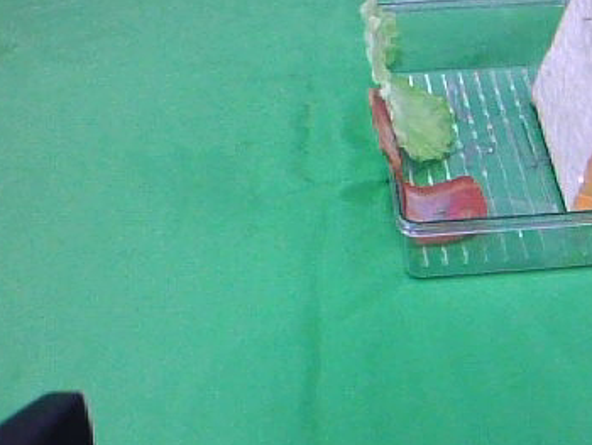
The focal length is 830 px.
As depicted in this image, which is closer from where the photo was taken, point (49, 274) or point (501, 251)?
point (501, 251)

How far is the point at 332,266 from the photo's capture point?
45.0cm

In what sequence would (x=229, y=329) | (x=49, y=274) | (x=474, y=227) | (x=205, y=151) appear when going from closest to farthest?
(x=474, y=227) → (x=229, y=329) → (x=49, y=274) → (x=205, y=151)

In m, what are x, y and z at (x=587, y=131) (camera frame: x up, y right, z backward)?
(0.049, 0.156, -0.435)

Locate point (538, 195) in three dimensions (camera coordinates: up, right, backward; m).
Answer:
(0.016, 0.140, -0.471)

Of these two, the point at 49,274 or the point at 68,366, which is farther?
the point at 49,274

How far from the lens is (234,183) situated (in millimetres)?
496

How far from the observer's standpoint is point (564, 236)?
1.361 feet

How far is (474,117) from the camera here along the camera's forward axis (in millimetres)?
519

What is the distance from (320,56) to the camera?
1.864ft

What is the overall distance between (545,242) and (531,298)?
0.101 feet

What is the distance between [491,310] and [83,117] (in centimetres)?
28.3

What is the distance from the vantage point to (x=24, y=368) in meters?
0.423

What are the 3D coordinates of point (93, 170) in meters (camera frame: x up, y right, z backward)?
(0.031, -0.119, -0.510)

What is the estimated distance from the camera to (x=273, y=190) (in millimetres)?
490

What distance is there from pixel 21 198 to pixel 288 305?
0.570 feet

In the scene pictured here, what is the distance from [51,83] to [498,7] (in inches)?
11.53

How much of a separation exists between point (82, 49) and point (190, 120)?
0.354ft

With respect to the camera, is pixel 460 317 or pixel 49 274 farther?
pixel 49 274

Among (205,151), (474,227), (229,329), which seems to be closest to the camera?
(474,227)

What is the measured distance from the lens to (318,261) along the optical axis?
0.453 metres

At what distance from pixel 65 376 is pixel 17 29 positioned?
291mm

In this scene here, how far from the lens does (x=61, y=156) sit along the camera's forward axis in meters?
0.519
